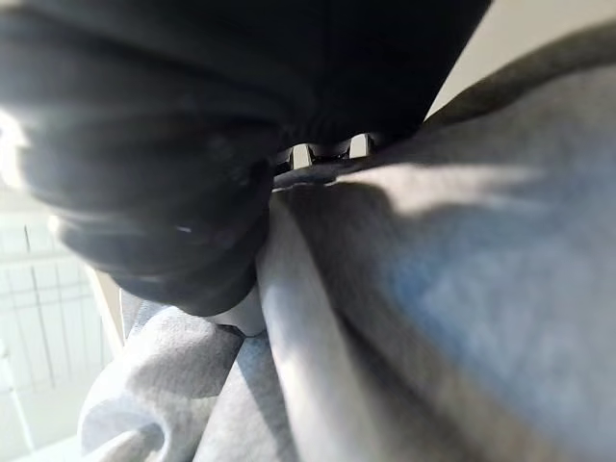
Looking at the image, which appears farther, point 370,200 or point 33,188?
point 370,200

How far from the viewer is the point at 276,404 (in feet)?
0.303

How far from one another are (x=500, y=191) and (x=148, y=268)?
90mm

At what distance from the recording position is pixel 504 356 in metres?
0.063

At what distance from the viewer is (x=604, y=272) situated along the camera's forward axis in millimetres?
55

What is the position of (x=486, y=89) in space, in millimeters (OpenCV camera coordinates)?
(57, -46, 90)

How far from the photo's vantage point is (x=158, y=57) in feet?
0.184

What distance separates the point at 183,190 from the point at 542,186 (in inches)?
3.18

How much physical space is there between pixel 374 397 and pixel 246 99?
0.243 ft

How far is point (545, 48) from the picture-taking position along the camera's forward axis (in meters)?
0.082

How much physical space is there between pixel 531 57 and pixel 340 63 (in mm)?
62

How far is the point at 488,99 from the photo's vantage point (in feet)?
0.292

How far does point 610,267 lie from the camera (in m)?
0.055

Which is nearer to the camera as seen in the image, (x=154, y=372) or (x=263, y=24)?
(x=263, y=24)

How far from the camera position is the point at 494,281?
0.223ft

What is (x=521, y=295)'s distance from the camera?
0.209 feet

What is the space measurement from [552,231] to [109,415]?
0.405 feet

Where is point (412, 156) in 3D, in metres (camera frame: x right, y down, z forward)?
(0.036, -0.027, 0.092)

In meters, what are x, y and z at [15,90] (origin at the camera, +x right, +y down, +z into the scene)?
(-0.048, -0.027, 0.052)

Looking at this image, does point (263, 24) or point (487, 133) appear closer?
point (263, 24)
